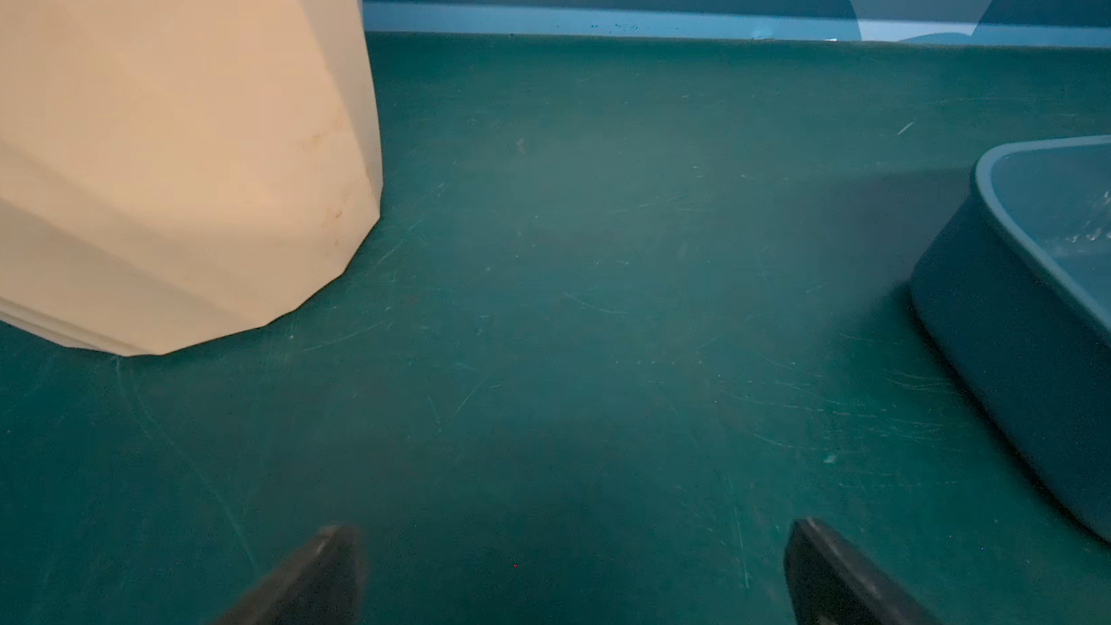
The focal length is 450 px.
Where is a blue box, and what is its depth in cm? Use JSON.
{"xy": [1052, 382], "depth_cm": 14.9}
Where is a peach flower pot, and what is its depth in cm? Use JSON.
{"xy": [148, 82], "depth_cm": 10.4}
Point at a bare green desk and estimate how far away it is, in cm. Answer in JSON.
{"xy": [564, 291], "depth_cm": 20.7}
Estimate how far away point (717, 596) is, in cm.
14.1
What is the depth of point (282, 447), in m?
0.156
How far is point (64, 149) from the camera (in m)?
0.099
